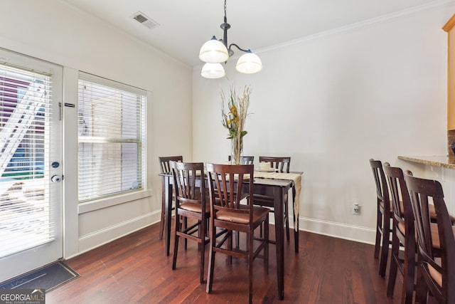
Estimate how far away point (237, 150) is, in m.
2.10
